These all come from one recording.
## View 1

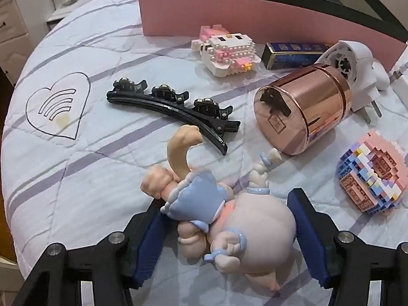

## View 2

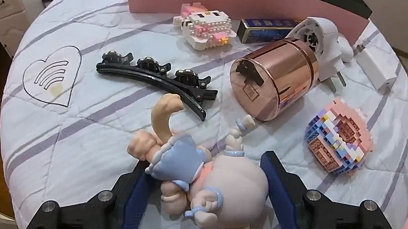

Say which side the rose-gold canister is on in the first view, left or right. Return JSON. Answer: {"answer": "right"}
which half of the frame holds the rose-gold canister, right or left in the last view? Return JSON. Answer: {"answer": "right"}
